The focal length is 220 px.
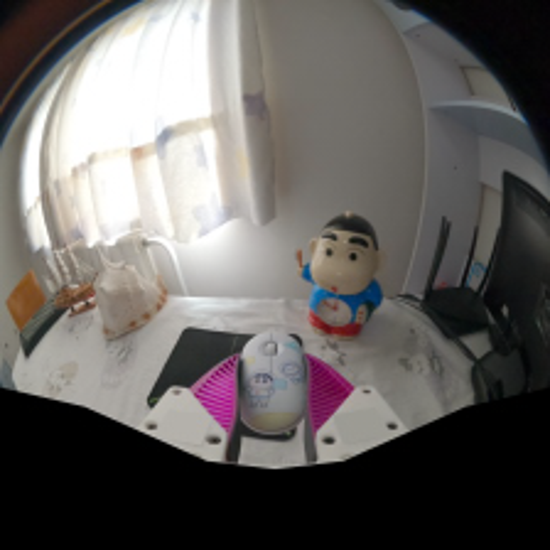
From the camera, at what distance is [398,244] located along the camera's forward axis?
0.631 meters

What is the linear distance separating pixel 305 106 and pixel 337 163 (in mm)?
196

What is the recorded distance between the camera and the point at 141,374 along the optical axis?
319 millimetres

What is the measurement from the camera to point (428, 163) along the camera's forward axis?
1.433ft

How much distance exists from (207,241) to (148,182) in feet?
0.964

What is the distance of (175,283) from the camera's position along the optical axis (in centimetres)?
79.8

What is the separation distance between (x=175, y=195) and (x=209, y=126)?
222mm

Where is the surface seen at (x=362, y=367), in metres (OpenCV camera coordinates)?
(0.152, 0.163, 0.330)

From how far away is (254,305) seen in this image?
491 millimetres

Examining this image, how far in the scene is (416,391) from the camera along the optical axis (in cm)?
26.4

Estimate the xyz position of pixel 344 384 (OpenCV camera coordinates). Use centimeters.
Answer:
(3.8, 6.1, 10.3)

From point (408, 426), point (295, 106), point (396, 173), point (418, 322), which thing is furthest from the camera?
point (396, 173)

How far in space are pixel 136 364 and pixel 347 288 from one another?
0.422 metres

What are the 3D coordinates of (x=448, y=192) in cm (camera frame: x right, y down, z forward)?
(53.8, -25.3, 46.2)

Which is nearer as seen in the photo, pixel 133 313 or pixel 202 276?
pixel 133 313

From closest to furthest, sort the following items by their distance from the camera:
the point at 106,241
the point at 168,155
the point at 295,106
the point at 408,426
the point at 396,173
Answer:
1. the point at 408,426
2. the point at 168,155
3. the point at 295,106
4. the point at 396,173
5. the point at 106,241

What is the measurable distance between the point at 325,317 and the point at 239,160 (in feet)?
1.462

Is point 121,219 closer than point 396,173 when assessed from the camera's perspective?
No

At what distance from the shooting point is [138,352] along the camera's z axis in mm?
365

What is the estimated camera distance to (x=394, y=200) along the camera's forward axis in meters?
0.564

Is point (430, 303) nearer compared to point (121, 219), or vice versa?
point (430, 303)

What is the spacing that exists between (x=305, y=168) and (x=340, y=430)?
0.624 m

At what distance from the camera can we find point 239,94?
1.216 ft
